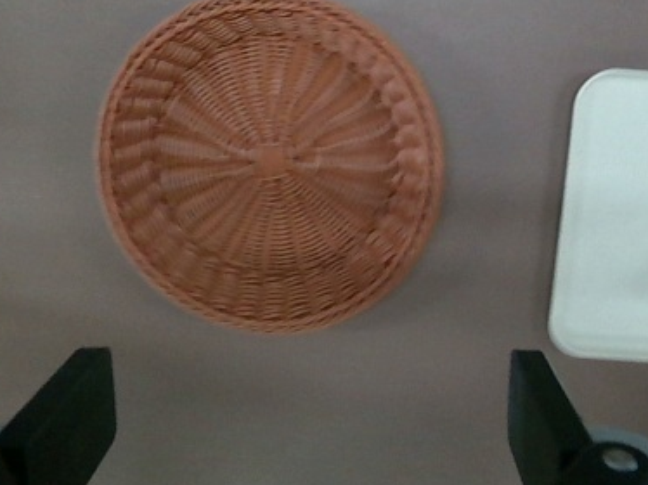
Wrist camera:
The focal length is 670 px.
* **the basket at (271,144) depth estimate:** 60 cm
* **the basket at (271,144) left-right offset:** Left by 7 cm
